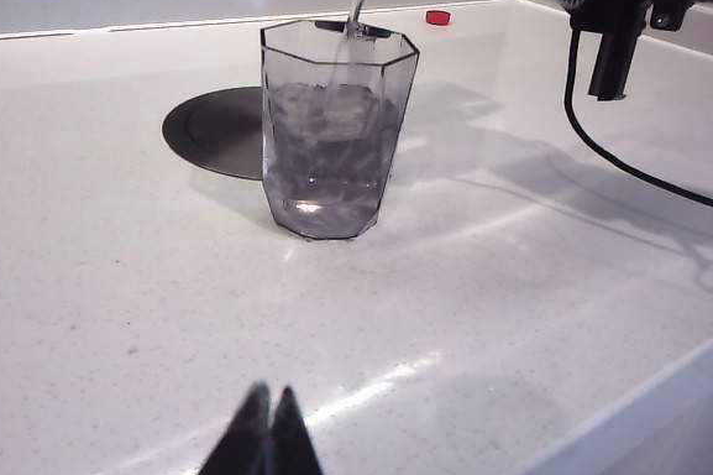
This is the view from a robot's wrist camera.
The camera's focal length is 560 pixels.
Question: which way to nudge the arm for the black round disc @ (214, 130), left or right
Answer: Confirmed: left.

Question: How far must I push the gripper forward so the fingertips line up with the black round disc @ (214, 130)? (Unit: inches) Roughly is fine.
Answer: The black round disc @ (214, 130): 12in.

